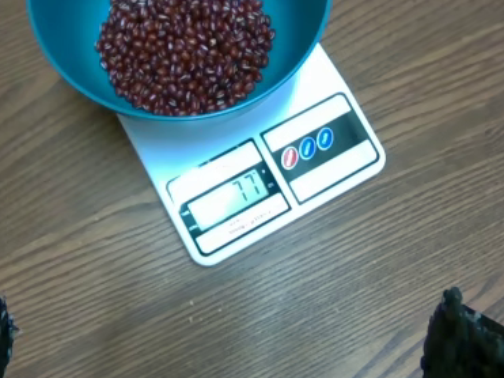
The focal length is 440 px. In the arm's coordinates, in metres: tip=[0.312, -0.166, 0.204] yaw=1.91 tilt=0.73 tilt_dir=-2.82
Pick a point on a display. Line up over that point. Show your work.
Display: at (232, 196)
Going straight down, the gripper lands at: (217, 300)
Offset right in the picture: about 0.009 m
Offset up in the picture: about 0.068 m
Picture right, in the arm's axes = (cos(yaw), sin(yaw)) = (cos(1.91), sin(1.91)) = (-0.333, 0.943)
Picture up, in the arm's axes = (-sin(yaw), cos(yaw)) = (-0.943, -0.333)
Move = offset right * picture right + offset up * picture up = 0.009 * (-0.333, 0.943) + 0.068 * (-0.943, -0.333) = (-0.067, -0.014) m
Target = tip + move = (0.312, -0.166) + (-0.067, -0.014) = (0.245, -0.180) m
Length of the move = sqrt((-0.067)^2 + (-0.014)^2) = 0.068 m
Already lined up (within 0.02 m)? 0.068 >= 0.02, so no
